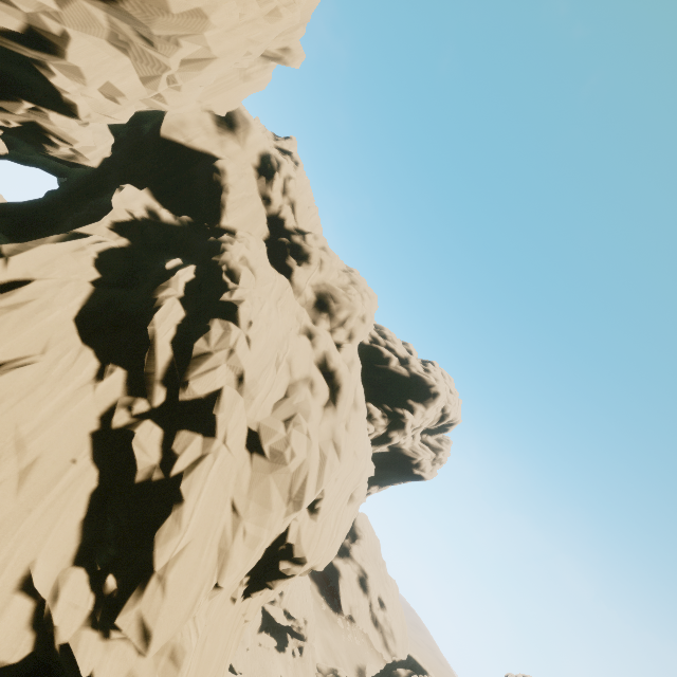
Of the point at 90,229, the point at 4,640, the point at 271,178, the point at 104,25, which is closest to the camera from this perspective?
the point at 4,640

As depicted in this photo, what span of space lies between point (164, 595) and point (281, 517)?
5.88 m

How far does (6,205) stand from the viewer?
779 inches

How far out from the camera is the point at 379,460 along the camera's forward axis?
48.8m

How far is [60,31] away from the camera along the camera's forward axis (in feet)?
42.6

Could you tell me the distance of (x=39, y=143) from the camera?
1867cm

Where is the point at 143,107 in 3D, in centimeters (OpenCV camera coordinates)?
(-1052, -1246, 1825)

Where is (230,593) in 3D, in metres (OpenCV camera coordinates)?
(-5.69, 13.40, 17.75)

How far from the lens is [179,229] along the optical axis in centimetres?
2223

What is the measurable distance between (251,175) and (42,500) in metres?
28.1

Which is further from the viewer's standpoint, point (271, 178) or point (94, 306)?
point (271, 178)

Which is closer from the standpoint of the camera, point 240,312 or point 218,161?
point 240,312

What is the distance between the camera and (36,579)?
9.92 meters

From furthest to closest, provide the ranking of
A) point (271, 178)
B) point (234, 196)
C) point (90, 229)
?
point (271, 178) > point (234, 196) > point (90, 229)

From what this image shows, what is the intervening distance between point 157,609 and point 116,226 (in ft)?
60.4

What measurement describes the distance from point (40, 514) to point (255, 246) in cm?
1859

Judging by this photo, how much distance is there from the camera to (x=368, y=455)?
86.0 feet

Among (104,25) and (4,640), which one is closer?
(4,640)

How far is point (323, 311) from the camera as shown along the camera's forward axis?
95.3 ft

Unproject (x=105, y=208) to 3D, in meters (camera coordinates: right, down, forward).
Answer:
(-14.36, -7.98, 20.84)

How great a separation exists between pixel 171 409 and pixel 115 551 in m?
5.63

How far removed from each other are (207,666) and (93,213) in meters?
24.5

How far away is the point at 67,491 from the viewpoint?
11680 millimetres
